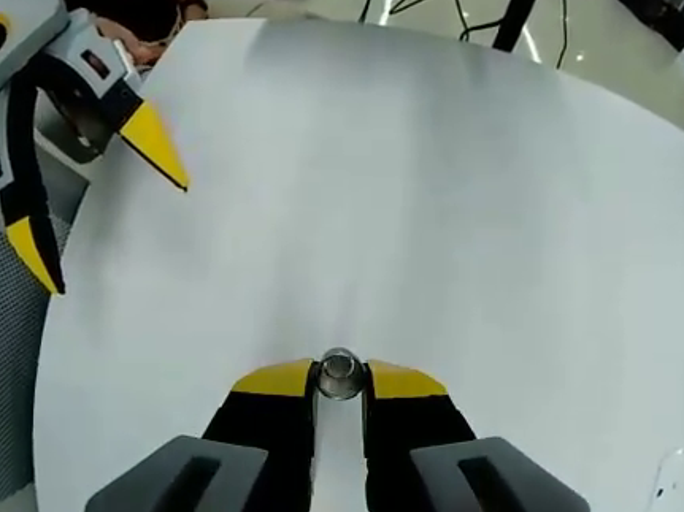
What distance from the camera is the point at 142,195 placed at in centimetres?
23.1

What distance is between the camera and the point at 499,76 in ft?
0.95

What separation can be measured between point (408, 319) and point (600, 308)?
170 millimetres

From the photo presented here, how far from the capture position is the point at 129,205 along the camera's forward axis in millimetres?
228

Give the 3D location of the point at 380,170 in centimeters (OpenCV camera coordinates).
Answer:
(2.9, -6.4, 24.5)

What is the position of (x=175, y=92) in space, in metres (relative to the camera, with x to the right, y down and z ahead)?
(-0.162, -0.154, 0.267)

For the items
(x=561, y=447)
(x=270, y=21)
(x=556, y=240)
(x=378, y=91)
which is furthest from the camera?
(x=270, y=21)

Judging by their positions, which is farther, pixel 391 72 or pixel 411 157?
pixel 391 72

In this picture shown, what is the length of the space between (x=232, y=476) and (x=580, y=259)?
0.28 metres

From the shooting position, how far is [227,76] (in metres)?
0.27

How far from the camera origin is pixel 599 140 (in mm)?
272

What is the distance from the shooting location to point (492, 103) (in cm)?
27.5

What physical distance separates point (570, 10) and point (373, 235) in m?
3.09

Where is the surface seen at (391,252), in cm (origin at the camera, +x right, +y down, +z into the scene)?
(3.3, -0.2, 22.4)

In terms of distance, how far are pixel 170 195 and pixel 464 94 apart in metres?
0.27

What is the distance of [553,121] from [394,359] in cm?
27.8

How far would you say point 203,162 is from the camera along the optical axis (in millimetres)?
242

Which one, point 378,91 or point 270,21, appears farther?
point 270,21

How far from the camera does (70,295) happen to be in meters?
0.20

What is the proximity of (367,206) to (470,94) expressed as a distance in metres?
0.16

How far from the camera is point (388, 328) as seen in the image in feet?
0.69

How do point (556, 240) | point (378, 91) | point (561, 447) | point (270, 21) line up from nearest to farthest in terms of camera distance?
point (561, 447) < point (556, 240) < point (378, 91) < point (270, 21)

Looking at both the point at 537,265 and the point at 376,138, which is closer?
the point at 537,265
